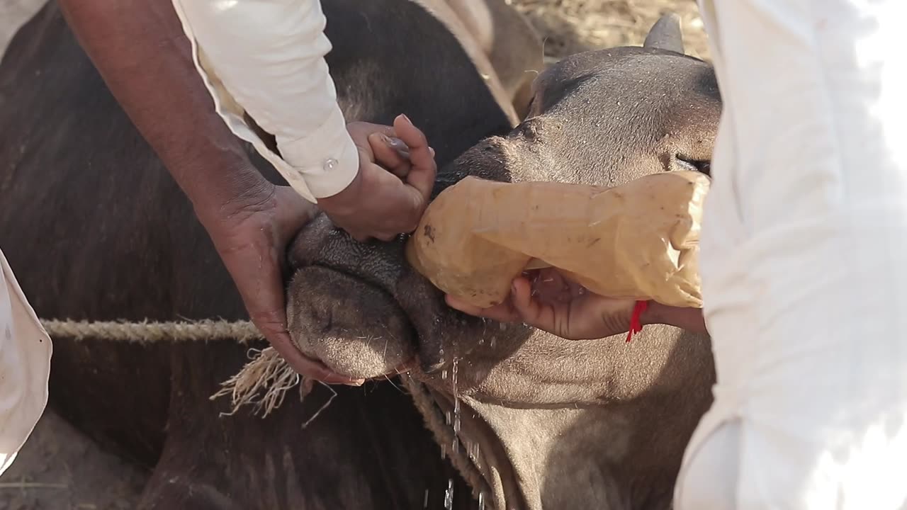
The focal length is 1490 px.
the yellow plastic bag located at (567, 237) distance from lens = 1.41 m.
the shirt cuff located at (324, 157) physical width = 0.08 m.
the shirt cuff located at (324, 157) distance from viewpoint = 1.35 m.
